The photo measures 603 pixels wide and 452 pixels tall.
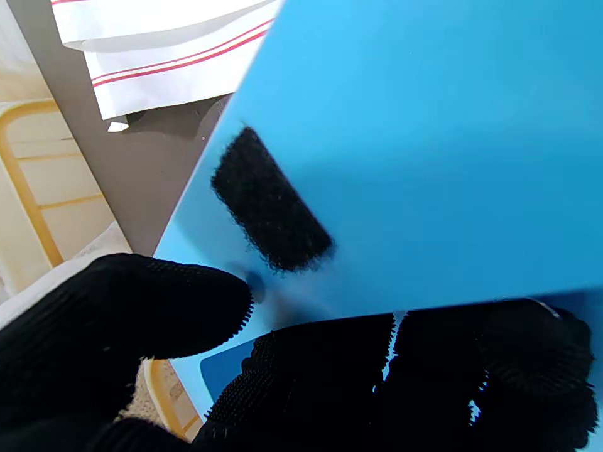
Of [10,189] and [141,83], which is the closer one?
[141,83]

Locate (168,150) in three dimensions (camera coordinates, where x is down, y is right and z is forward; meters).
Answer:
(-0.045, -0.079, 0.210)

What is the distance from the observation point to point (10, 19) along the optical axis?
1.319 feet

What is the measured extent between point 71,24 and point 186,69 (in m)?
0.051

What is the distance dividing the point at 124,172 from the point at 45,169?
0.148 meters

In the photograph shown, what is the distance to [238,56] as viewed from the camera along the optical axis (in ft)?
0.426

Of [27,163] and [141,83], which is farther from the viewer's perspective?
[27,163]

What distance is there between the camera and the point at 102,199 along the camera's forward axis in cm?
39.8

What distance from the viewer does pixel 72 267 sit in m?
0.354

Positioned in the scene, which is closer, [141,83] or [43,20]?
[141,83]

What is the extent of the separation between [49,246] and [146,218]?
13.6 cm

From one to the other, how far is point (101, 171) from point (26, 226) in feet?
0.295

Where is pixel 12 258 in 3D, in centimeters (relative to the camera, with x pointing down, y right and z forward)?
(3.0, -26.9, 32.5)

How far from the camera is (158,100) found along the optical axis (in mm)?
161

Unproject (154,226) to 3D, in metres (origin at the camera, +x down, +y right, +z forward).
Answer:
(0.001, -0.120, 0.286)

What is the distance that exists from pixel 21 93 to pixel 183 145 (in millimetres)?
322

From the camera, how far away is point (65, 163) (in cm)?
38.7

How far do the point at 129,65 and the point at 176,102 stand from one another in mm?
24

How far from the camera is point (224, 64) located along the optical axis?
13.7cm

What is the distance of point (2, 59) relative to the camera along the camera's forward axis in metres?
0.388

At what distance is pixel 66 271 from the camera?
0.350 meters
